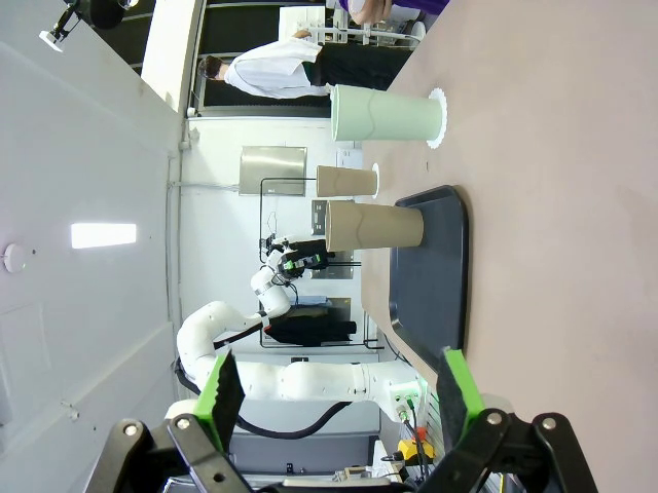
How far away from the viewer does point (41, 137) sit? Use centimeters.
~157.0 cm

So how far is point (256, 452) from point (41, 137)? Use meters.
~4.433 m

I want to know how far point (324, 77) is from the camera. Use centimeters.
~222.8 cm

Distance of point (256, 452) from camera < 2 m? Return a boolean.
false

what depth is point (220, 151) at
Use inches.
~161.3 in

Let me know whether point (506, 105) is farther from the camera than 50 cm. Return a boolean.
false

